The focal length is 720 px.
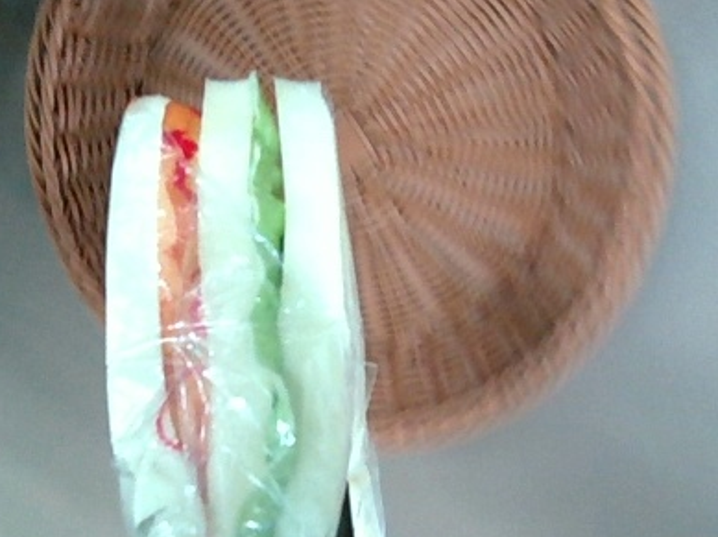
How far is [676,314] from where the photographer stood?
0.37 metres

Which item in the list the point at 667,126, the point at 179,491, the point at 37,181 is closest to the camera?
the point at 179,491

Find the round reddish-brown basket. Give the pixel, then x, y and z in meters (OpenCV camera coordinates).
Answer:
(497, 152), at (0.067, -0.056, 0.347)

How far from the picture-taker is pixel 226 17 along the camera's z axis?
0.35 metres

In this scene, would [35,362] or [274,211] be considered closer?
[274,211]

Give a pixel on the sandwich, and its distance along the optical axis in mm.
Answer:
[235,375], 119 mm

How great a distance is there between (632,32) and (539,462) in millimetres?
238

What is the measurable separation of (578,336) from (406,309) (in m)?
0.09

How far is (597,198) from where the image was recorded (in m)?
0.33

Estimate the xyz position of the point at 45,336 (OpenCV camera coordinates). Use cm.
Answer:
(-19.2, 4.2, 43.5)

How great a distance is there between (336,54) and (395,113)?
0.131 ft

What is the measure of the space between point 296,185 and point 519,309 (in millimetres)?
241

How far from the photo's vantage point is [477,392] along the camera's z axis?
342 millimetres

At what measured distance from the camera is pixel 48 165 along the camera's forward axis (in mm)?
344

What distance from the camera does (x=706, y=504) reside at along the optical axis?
0.40m

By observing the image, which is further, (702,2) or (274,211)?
(702,2)

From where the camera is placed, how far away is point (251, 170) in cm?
13.3

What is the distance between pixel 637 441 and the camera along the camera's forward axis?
39.4 centimetres

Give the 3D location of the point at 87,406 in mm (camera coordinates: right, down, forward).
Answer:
(-170, 87, 446)
